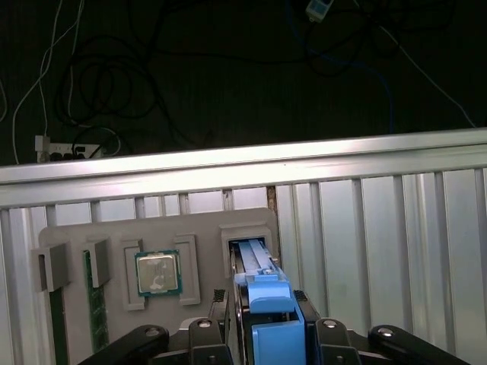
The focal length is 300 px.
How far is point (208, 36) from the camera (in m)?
1.09
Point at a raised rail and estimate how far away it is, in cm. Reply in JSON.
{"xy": [243, 171], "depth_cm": 27.4}
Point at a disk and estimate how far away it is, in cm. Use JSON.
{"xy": [268, 303], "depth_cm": 12.1}
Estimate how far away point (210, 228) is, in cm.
26.4
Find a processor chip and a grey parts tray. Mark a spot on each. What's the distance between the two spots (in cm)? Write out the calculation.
Processor chip: pixel (157, 272), depth: about 25.0 cm
Grey parts tray: pixel (205, 225), depth: about 26.4 cm
Difference across the image: about 5.3 cm
Depth difference = 26.4 - 25.0 = 1.4 cm
Total distance = sqrt(difference across the image^2 + depth difference^2) = sqrt(5.3^2 + 1.4^2) = 5.5 cm
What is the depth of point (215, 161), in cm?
27.2
